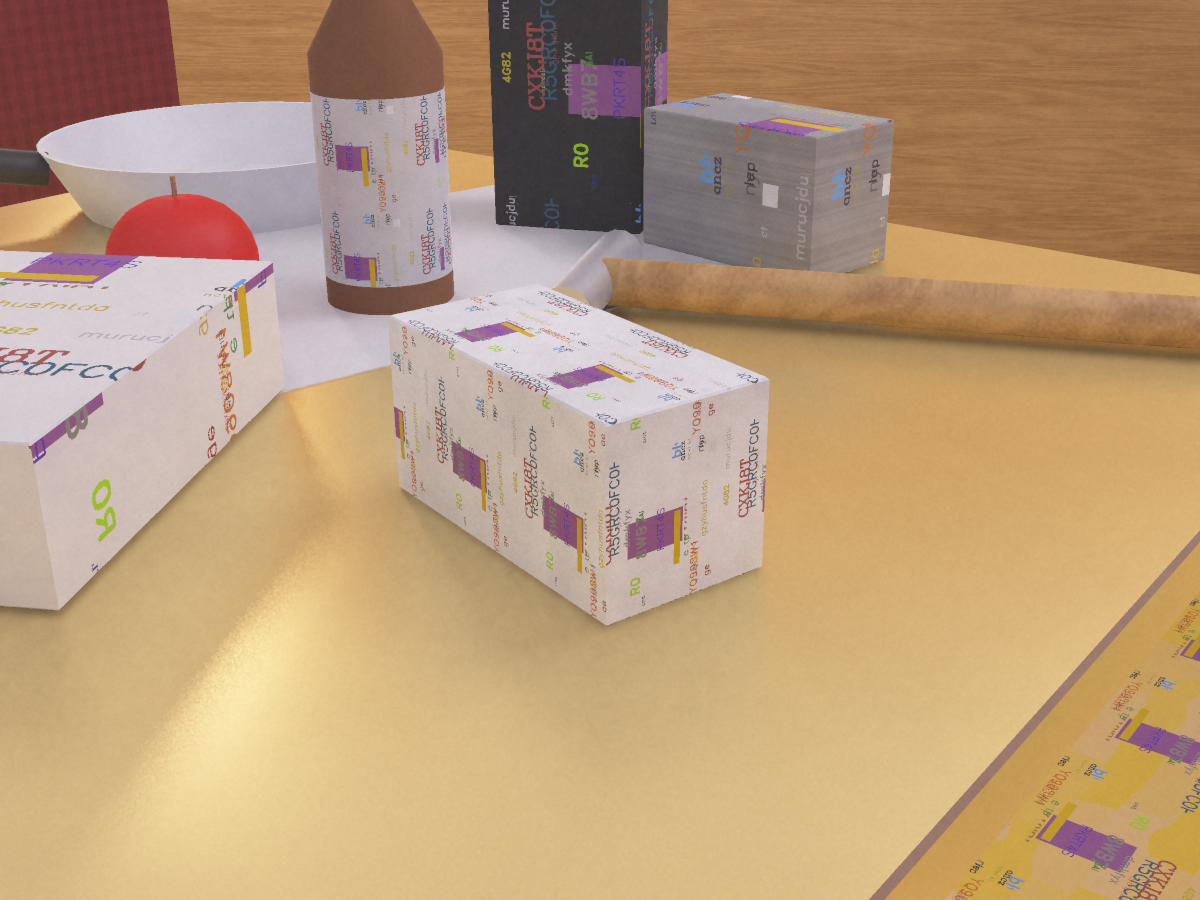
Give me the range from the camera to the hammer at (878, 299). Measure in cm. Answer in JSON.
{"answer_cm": 71.8}

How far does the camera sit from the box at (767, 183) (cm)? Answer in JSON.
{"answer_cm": 80.0}

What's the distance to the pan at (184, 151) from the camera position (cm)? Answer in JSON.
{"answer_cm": 106.3}

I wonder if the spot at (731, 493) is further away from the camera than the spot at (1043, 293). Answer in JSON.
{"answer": false}

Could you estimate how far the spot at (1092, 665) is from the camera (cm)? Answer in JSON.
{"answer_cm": 44.6}

